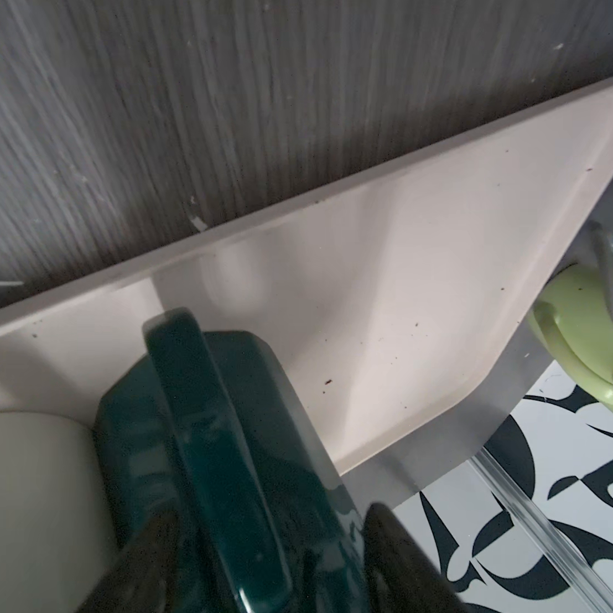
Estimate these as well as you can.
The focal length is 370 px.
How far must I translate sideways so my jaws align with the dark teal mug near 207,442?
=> 15 mm left
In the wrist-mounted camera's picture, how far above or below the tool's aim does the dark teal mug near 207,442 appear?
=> 17 mm up
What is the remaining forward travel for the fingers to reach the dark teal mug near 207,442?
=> approximately 10 mm
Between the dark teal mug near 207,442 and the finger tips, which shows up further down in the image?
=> the finger tips
